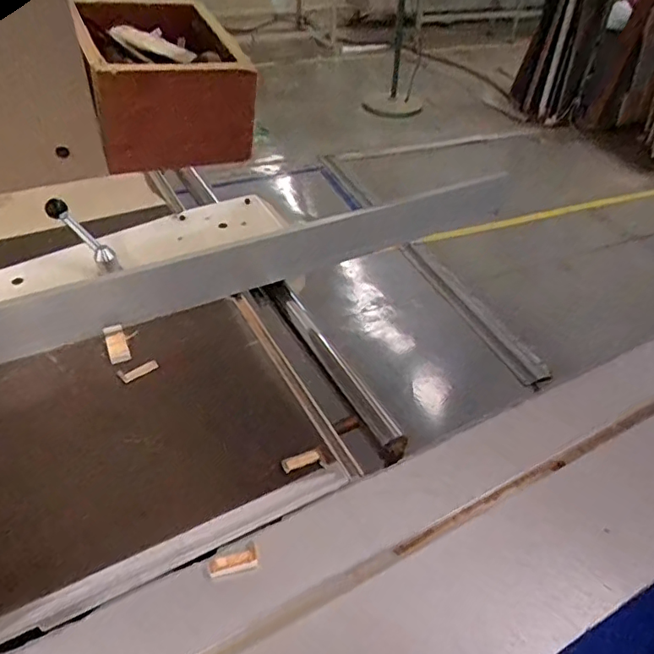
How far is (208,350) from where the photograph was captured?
2.628ft

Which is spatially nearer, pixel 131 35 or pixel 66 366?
pixel 131 35

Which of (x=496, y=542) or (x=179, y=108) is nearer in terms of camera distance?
(x=179, y=108)

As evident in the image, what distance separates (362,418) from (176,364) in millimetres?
276

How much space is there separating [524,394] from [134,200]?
59.26 inches

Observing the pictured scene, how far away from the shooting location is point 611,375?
39.32 inches

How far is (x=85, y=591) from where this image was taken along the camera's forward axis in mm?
559

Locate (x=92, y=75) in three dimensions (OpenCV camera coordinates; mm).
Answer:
(-139, -149, 328)

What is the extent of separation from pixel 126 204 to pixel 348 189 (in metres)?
1.947

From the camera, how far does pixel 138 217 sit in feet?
3.462

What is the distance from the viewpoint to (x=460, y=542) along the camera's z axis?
2.005ft

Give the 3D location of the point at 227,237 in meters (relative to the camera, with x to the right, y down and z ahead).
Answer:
(-0.169, -0.152, 0.937)

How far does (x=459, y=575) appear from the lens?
586 millimetres

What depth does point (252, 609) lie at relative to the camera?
0.553m

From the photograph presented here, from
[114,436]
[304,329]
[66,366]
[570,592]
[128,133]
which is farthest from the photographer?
[304,329]

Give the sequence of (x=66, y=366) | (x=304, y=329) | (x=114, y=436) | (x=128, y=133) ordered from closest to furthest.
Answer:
(x=128, y=133) < (x=114, y=436) < (x=66, y=366) < (x=304, y=329)

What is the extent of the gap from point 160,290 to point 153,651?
617 millimetres

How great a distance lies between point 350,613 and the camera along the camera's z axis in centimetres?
55.9

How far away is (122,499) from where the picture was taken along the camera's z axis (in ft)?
2.100

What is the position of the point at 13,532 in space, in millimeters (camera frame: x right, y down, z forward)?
(-339, 223, 600)

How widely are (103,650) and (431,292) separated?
6.060 ft

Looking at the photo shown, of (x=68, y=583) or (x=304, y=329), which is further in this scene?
(x=304, y=329)
